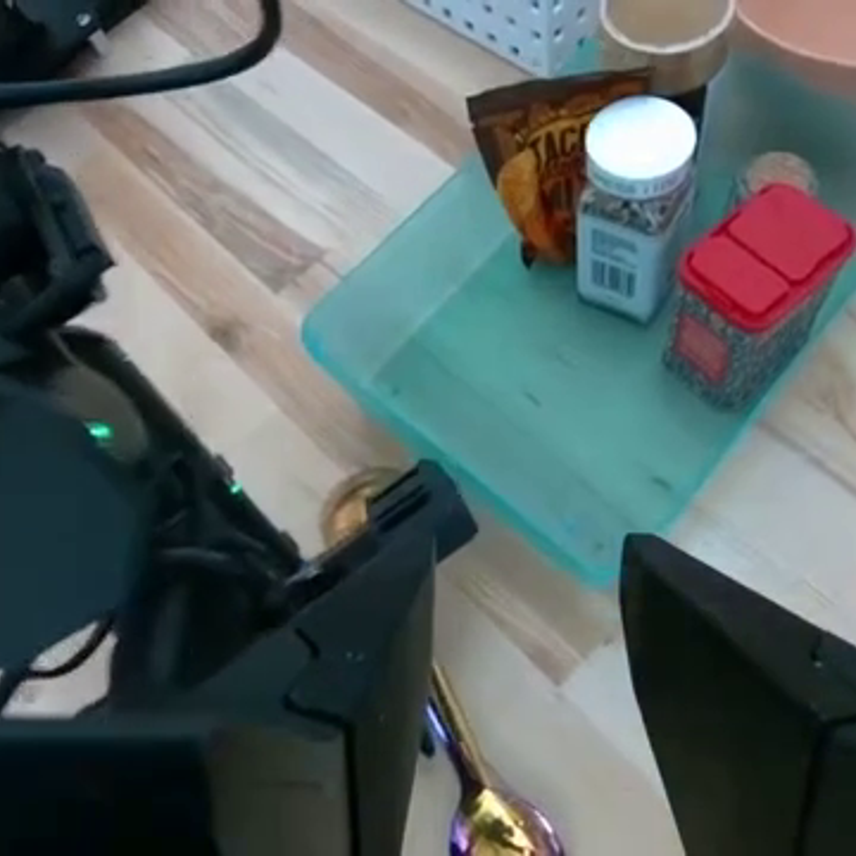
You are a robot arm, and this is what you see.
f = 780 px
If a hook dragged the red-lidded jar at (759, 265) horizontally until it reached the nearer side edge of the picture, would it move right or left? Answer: right
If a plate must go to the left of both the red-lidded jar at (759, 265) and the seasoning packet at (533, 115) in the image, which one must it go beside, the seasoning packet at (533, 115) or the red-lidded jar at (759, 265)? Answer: the seasoning packet
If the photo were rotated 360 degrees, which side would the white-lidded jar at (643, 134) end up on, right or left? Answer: right
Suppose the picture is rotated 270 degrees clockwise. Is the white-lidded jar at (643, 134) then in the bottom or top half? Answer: top
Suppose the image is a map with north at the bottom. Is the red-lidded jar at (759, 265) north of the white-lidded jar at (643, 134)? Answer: yes
